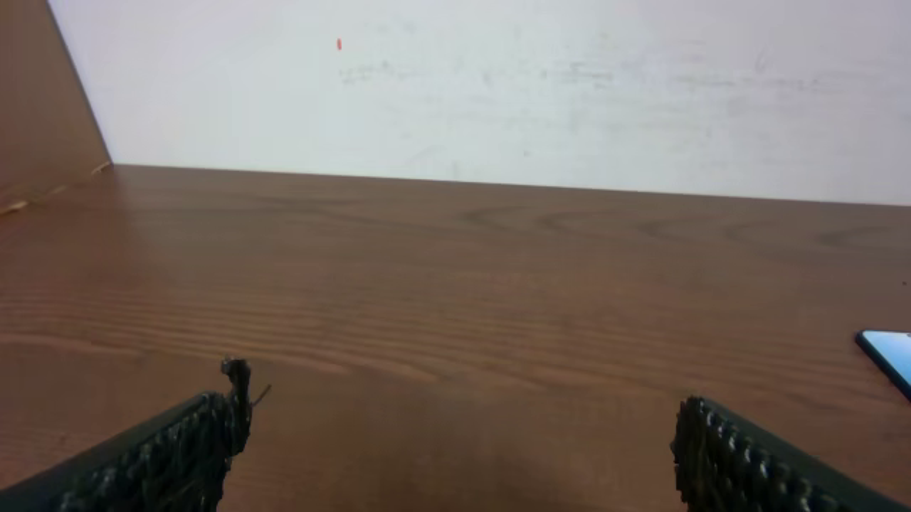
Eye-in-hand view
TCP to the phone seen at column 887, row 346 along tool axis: 21.2 cm
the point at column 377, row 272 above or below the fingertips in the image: Above
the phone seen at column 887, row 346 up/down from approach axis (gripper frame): 14.2 cm down
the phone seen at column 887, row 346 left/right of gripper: Right
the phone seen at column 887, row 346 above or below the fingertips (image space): Above
